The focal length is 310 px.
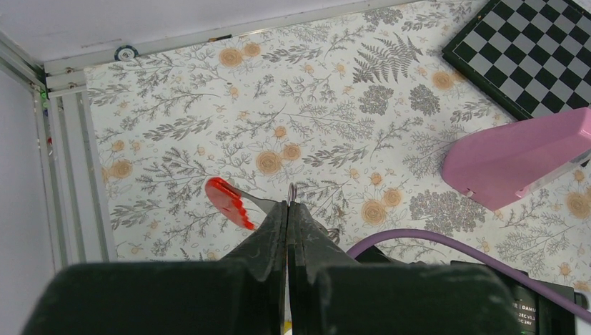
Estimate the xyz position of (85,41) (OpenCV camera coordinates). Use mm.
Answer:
(-347, -207, 505)

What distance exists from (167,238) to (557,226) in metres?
0.63

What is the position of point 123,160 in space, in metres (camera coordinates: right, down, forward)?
(-0.262, -0.010, 0.467)

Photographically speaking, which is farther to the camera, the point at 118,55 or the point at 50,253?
the point at 118,55

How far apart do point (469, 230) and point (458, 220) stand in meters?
0.02

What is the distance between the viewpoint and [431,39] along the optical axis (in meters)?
0.59

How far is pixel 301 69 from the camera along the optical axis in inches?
21.46

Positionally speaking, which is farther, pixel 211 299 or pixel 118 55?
pixel 118 55

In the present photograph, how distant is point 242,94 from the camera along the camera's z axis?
51.9cm

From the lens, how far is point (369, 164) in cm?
50.5

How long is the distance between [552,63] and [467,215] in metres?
0.36

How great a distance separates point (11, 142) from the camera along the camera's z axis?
0.44 metres

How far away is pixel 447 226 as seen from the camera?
1.602ft

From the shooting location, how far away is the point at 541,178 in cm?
40.1

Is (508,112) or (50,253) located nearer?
(50,253)

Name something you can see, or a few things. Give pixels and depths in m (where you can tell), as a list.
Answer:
- metal rail [67,161]: 0.475 m
- purple cable [421,233]
- keyring [291,190]

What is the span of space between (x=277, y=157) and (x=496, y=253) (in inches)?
15.00

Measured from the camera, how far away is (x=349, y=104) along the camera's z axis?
53.4 centimetres
